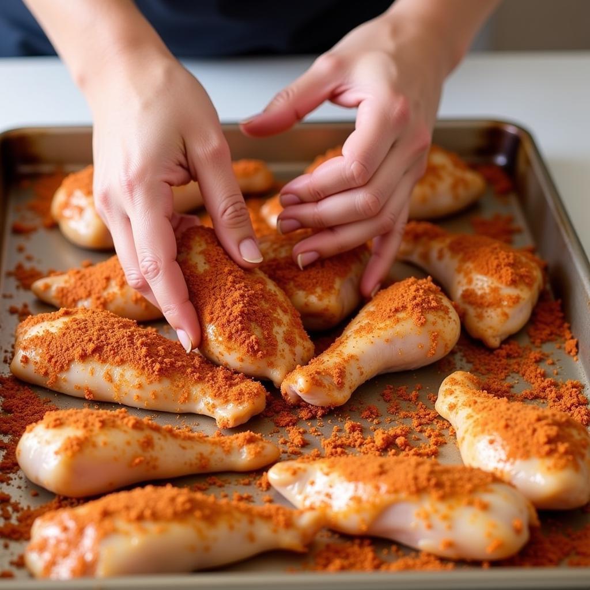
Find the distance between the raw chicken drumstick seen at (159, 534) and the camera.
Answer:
50.7 cm
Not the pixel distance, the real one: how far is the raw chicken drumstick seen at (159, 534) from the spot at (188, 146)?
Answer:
20.6 cm
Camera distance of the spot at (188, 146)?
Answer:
61.5 cm
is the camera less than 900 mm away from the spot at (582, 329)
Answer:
yes
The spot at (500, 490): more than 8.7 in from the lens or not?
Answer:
yes
